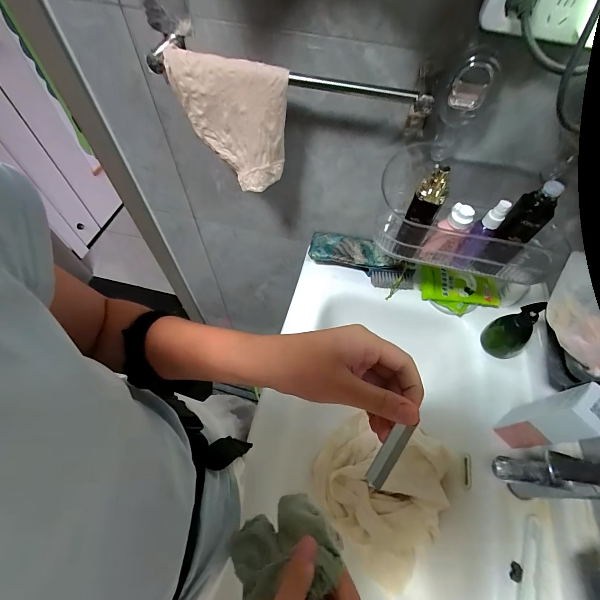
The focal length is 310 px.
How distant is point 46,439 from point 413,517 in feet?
1.814

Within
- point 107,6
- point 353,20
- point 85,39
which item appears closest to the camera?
point 353,20

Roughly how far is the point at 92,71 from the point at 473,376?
88.2 cm

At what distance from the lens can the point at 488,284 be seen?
0.672m

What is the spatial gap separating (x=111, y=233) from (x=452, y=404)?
172.7 cm

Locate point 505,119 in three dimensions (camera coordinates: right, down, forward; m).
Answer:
(0.286, -0.250, 0.431)

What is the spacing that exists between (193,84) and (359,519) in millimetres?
735

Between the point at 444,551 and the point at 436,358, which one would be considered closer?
the point at 444,551

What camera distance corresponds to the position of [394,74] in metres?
0.448

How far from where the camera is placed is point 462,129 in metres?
0.453

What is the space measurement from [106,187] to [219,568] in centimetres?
182.0

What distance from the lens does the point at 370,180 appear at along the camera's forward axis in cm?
57.6

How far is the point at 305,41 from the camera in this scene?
44.6 cm

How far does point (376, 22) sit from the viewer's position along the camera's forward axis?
0.418 meters

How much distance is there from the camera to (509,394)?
56.4 cm

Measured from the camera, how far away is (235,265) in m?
0.845

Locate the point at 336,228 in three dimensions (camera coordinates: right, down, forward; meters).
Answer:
(0.080, -0.159, 0.687)

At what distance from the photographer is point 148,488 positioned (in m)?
0.242

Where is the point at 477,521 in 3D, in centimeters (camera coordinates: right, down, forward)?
(28.6, 35.6, 49.9)

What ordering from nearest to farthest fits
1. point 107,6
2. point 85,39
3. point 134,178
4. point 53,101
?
point 107,6
point 85,39
point 134,178
point 53,101

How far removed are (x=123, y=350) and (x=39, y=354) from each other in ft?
0.397

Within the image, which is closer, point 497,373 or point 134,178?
point 497,373
